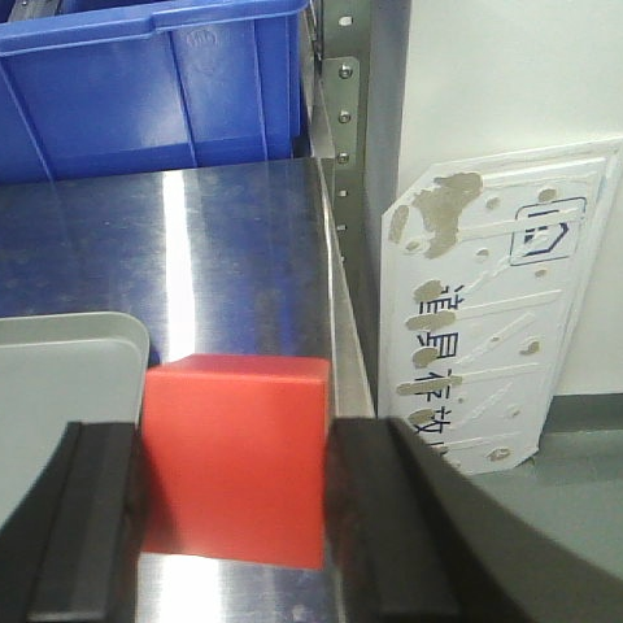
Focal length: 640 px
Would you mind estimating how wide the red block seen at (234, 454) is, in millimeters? About 31 mm.
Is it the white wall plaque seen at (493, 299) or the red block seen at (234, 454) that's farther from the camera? The white wall plaque.
